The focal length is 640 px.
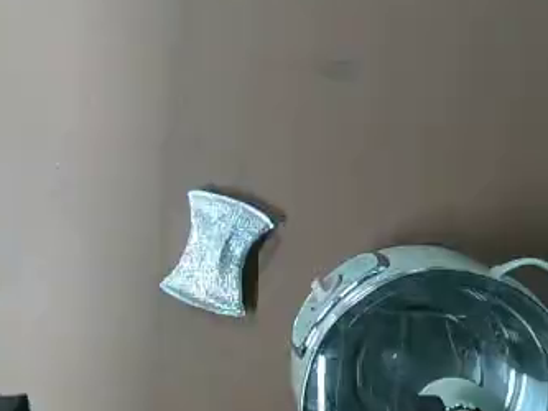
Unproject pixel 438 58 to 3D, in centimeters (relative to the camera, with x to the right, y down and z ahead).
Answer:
(17.3, -15.6, 66.8)

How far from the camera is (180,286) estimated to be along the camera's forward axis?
676mm

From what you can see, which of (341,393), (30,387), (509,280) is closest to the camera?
(509,280)

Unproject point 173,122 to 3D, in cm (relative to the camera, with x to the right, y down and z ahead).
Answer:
(-10.7, -8.9, 67.2)

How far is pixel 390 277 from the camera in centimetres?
55.1

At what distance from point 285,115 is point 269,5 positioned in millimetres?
118

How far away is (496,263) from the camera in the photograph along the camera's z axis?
2.227 ft

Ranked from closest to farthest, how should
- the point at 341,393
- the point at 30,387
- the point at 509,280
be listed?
the point at 509,280 → the point at 341,393 → the point at 30,387

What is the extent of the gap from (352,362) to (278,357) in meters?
0.082

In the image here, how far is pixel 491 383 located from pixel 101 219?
0.428 metres

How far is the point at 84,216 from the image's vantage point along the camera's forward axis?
2.223ft

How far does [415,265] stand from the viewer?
1.842 feet

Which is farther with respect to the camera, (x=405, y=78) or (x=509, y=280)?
(x=405, y=78)

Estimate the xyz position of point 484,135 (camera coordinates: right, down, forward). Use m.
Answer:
(0.222, -0.074, 0.672)

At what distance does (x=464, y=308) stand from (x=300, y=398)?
18.1 cm

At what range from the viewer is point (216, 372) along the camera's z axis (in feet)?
2.249

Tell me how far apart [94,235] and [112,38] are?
0.212 metres

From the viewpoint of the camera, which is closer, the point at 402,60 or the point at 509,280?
the point at 509,280

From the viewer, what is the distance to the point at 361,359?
0.657 metres

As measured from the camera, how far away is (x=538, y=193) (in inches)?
26.57

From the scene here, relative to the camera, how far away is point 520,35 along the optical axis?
0.667m

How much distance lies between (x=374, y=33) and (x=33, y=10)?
36.4 cm

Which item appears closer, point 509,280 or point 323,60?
point 509,280
